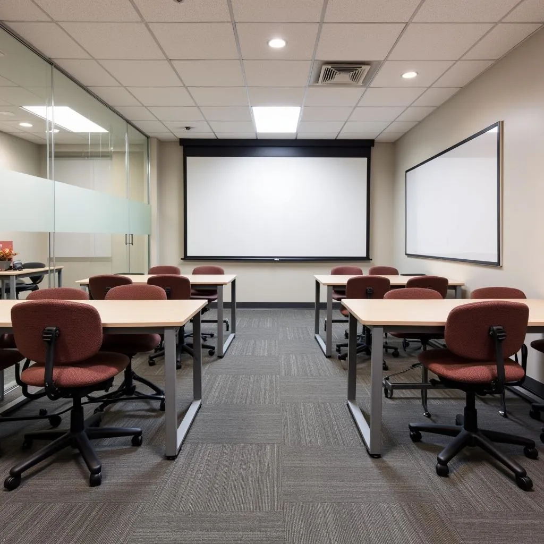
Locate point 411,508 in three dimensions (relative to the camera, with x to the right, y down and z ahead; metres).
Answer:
(0.59, 1.00, 1.59)

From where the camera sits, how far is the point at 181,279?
340 centimetres

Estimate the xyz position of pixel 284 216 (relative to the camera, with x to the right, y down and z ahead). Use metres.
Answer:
(0.21, -0.93, 6.27)

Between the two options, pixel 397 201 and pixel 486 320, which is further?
pixel 397 201

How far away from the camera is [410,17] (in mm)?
2742

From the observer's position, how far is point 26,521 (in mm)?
1504

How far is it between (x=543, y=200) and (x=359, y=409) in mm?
2069

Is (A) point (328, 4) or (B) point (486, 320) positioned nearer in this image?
(B) point (486, 320)

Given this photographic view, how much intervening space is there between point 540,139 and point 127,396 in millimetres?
3550

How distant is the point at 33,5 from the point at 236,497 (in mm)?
3381

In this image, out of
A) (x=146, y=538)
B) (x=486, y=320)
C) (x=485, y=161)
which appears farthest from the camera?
(x=485, y=161)

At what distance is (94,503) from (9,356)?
102 cm

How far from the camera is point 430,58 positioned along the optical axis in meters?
3.33

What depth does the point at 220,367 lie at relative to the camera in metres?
3.42

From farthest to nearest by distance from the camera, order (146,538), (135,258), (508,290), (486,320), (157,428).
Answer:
(135,258) → (508,290) → (157,428) → (486,320) → (146,538)

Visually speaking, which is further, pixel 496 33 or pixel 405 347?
pixel 405 347

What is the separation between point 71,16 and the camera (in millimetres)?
2748

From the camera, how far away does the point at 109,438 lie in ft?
7.02

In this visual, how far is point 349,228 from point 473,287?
2.73 m

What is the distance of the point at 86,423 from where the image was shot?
6.87ft

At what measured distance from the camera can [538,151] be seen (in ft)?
9.36

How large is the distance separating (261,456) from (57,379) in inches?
42.2

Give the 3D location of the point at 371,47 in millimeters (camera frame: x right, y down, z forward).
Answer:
(833, -1878, 3146)
